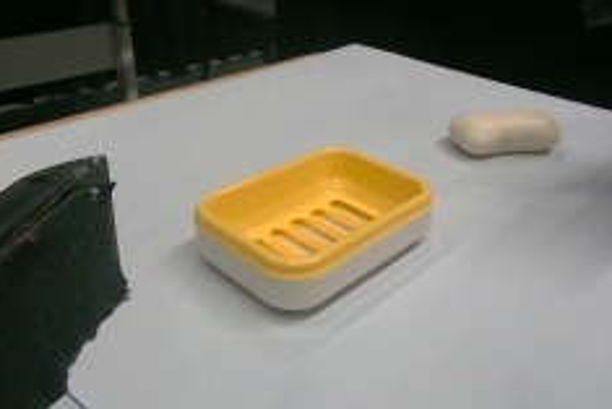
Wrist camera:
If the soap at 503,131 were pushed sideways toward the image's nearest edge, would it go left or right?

right

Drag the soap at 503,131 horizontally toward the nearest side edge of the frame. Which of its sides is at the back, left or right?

left

